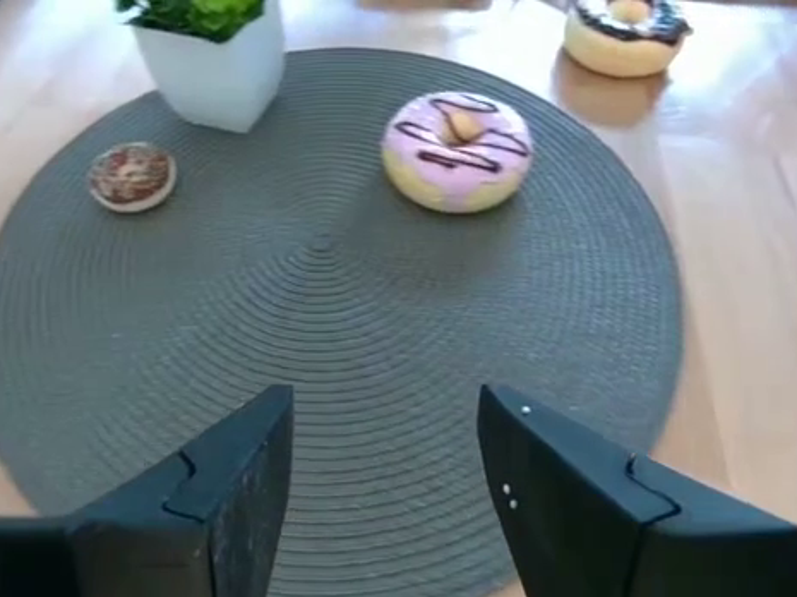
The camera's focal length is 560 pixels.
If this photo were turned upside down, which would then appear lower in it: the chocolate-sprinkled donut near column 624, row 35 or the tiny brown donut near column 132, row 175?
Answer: the chocolate-sprinkled donut
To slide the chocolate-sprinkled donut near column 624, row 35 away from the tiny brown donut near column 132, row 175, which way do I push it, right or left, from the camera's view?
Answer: right
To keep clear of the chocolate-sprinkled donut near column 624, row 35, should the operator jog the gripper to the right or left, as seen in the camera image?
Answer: left
